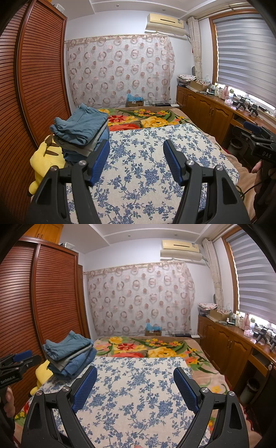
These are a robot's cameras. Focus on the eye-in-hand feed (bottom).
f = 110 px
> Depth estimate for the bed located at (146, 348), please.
roughly 129.3 centimeters
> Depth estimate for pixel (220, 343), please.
roughly 121.1 centimeters
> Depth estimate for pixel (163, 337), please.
roughly 155.5 centimeters
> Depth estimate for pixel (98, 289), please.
roughly 208.1 centimeters
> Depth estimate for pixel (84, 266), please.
roughly 192.4 centimeters
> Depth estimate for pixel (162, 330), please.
roughly 219.8 centimeters
